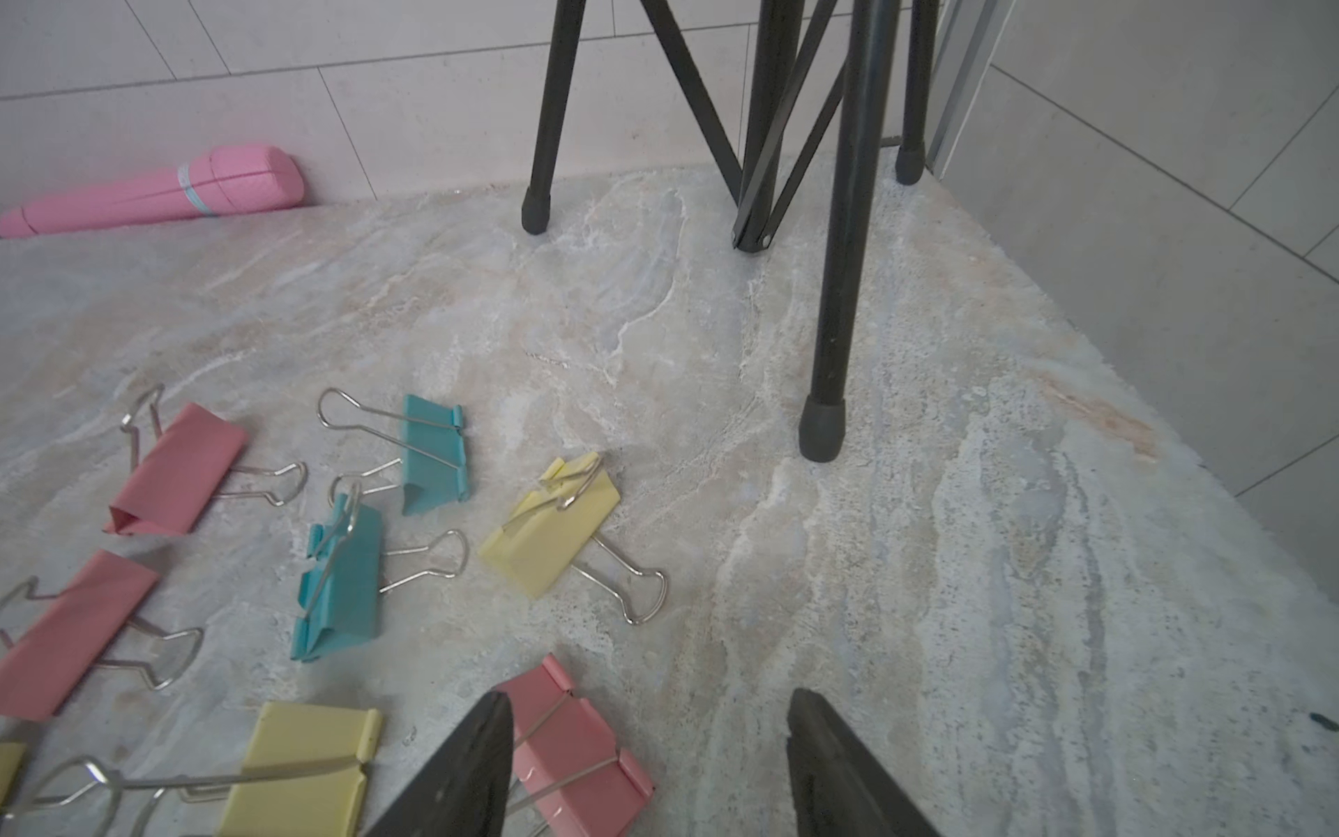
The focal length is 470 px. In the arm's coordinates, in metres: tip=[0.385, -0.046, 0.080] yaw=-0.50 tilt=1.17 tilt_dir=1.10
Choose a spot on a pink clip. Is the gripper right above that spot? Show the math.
Pink clip: at (580, 748)
Where the gripper would land: (665, 769)
Gap right in the image ≈ -0.024 m
Gap up in the image ≈ 0.003 m
Image right, in the arm's axes = (cos(yaw), sin(yaw)) = (cos(-0.50), sin(-0.50)) = (0.878, -0.479)
Image up, in the arm's axes = (-sin(yaw), cos(yaw)) = (0.479, 0.878)
Move = gap right · image right + gap up · image up = -0.024 · (0.878, -0.479) + 0.003 · (0.479, 0.878) = (-0.020, 0.014) m
New position = tip + move = (0.385, -0.046) + (-0.020, 0.014) = (0.365, -0.032) m
Distance to move = √((-0.020)² + 0.014²) = 0.024 m
Lined up (within 0.02 m)? 0.024 ≥ 0.02, so no
